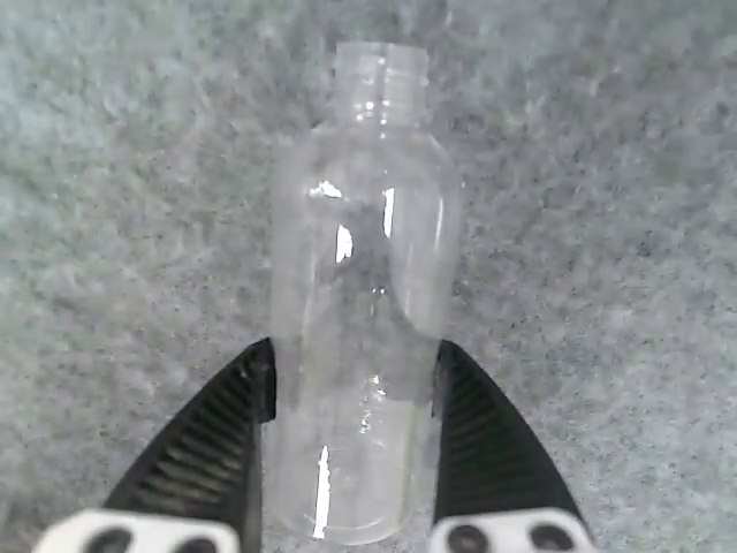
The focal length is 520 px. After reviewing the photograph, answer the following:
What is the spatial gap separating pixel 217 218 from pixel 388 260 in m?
0.05

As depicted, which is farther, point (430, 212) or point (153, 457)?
point (430, 212)

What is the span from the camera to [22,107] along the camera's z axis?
0.400ft

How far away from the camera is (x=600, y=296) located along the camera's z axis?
149 millimetres

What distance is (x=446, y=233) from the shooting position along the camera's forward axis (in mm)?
132

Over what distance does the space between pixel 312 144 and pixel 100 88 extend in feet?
0.17

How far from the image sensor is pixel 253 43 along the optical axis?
12.0cm

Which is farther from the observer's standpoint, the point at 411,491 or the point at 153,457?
the point at 411,491

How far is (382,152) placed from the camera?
12.1cm

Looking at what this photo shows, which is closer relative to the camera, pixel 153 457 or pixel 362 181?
pixel 153 457

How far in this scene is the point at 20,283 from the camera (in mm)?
137

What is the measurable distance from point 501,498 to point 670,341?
10.0 centimetres

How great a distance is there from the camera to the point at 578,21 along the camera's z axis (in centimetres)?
12.3

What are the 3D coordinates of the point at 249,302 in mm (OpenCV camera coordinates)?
(-36, 7, 142)

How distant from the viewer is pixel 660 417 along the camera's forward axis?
6.54 inches

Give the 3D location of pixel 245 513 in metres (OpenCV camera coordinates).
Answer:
(-0.021, 0.038, 0.084)

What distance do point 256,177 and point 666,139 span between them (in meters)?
0.11

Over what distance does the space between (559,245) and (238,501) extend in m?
0.10

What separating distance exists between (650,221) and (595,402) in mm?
58

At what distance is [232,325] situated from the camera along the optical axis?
14.5 cm

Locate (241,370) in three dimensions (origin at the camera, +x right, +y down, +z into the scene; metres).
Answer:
(-0.031, 0.021, 0.116)
